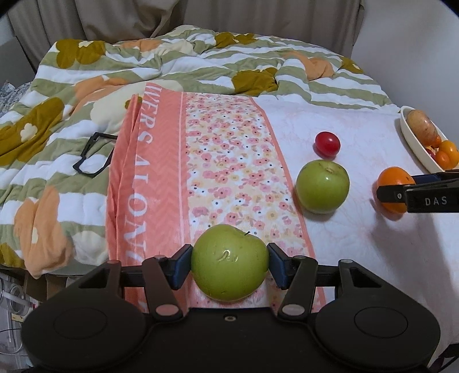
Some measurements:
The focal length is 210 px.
Would the green apple be narrow enough to fit between fingers spread 3 centimeters apart? (yes/no)
Answer:
no
From the camera's viewpoint, does the pink floral cloth at pixel (x=229, y=161) sit closer or farther than the green apple?
Answer:
farther
On screen, is the pink floral cloth at pixel (x=229, y=161) positioned down or up compared with the green apple?
Answer:
up
